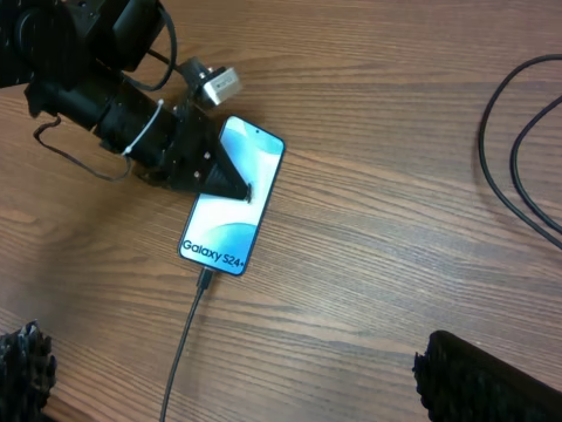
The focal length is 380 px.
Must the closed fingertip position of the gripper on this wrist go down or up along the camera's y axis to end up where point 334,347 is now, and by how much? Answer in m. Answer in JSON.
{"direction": "down", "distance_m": 0.096}

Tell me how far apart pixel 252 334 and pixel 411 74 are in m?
0.33

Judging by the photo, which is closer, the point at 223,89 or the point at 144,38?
the point at 144,38

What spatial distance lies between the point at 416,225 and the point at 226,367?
23.7 cm

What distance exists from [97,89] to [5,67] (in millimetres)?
75

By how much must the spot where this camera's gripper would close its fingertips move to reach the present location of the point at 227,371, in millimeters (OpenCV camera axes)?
(-45, 128, 288)

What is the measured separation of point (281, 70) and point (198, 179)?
0.19 meters

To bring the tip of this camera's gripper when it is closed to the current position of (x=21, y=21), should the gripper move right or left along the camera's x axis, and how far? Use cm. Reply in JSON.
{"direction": "left", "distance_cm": 15.1}

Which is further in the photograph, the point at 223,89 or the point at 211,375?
the point at 211,375

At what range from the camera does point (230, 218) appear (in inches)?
16.09

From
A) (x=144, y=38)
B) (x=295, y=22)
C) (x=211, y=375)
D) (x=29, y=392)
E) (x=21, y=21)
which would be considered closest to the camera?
(x=29, y=392)

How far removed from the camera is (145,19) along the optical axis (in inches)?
12.12

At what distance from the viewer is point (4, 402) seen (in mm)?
71

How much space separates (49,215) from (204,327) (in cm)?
26.7

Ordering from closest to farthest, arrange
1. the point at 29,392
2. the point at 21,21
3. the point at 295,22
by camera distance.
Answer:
the point at 29,392
the point at 21,21
the point at 295,22

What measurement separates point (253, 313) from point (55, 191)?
0.32 metres

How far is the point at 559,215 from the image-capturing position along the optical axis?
36.4 cm

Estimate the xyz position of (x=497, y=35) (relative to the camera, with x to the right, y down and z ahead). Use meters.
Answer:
(0.225, -0.184, 0.420)

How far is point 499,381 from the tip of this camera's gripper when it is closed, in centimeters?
5.4

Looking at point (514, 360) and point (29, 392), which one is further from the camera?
point (514, 360)

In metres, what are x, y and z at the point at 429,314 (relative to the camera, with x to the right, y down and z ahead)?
(0.135, 0.095, 0.363)

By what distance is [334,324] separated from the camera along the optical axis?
376 mm

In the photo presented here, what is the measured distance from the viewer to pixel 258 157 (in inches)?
16.65

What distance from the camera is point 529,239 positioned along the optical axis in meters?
0.36

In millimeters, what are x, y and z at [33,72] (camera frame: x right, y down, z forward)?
(-171, -96, 244)

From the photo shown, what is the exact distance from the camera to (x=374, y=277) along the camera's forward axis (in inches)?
14.98

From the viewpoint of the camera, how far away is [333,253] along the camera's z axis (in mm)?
394
